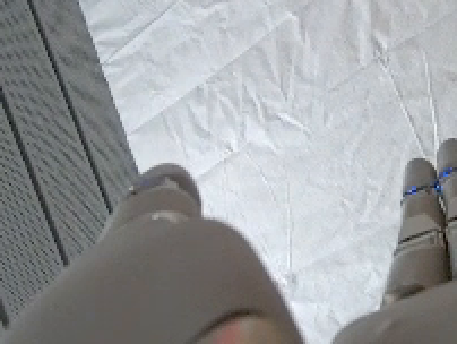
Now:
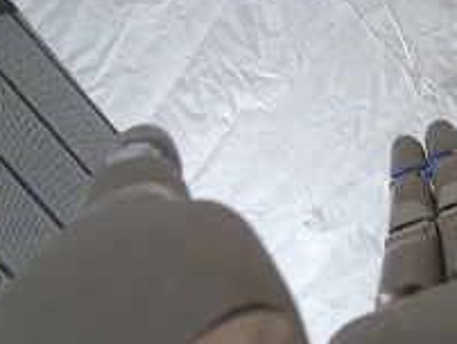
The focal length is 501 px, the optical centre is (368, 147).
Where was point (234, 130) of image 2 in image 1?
[235, 159]
